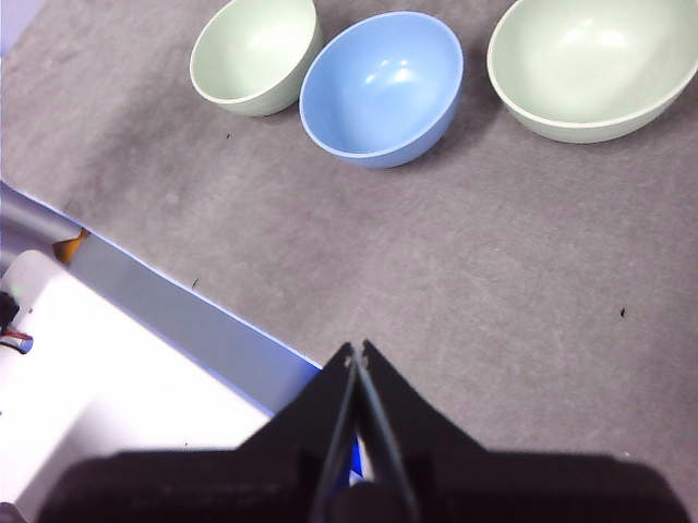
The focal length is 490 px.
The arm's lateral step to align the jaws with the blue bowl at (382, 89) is 0.023 m right.
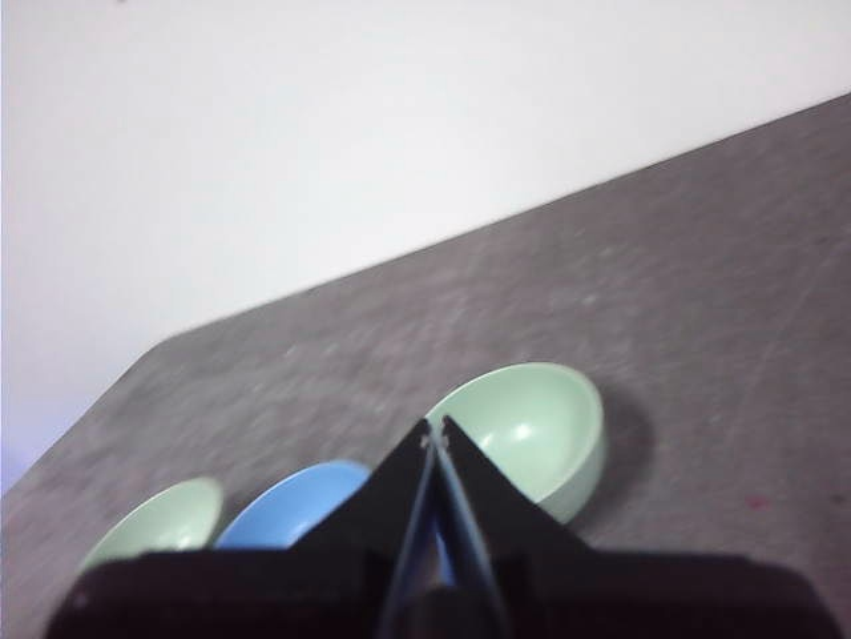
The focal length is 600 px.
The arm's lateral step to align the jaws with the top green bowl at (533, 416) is 0.071 m right.
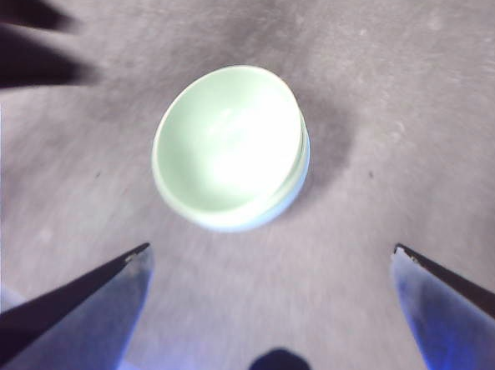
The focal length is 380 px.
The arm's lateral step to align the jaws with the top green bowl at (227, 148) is 0.047 m left.
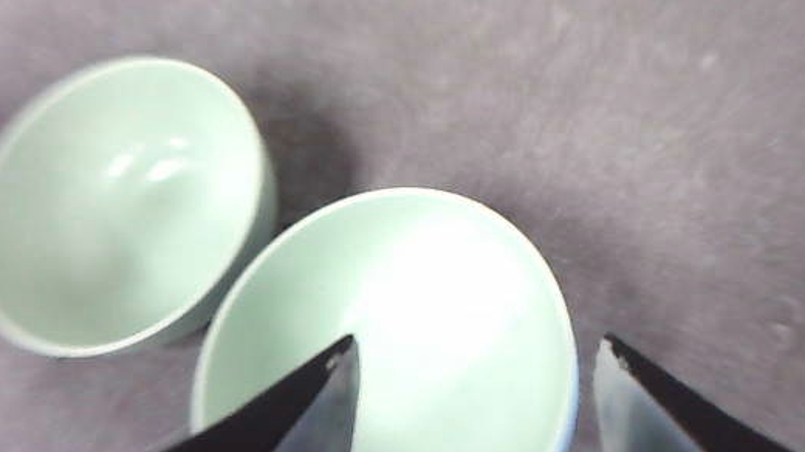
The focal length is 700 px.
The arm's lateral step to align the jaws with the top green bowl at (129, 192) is 0.173 m left.
